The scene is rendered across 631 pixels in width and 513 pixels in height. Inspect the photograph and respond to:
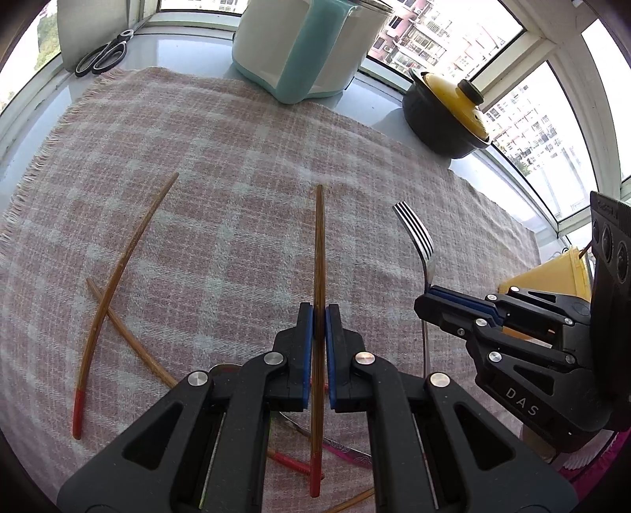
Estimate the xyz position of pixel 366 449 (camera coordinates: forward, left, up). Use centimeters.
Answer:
(14.5, -4.1, -16.4)

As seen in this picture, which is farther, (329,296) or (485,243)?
(485,243)

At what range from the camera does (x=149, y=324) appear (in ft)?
0.408

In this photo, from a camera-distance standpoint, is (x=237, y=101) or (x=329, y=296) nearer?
(x=329, y=296)

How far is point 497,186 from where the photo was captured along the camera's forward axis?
441mm

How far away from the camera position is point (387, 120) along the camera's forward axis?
12.39 inches

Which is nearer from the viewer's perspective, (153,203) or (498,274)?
(153,203)

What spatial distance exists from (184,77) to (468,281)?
42.5cm

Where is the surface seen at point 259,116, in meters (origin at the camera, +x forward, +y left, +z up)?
(0.217, 0.058, 0.135)

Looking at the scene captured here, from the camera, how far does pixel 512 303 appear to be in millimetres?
116

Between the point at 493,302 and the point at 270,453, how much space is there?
0.586ft

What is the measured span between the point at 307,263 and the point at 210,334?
3.47 inches

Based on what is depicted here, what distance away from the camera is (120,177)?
0.468 feet

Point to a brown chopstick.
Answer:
[318, 244]

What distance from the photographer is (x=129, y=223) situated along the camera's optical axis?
0.137 meters

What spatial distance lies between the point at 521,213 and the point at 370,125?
1.681ft

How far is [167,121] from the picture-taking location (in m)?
0.175

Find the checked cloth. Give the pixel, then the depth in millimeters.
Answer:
[236,158], 191 millimeters

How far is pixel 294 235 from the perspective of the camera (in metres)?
0.187
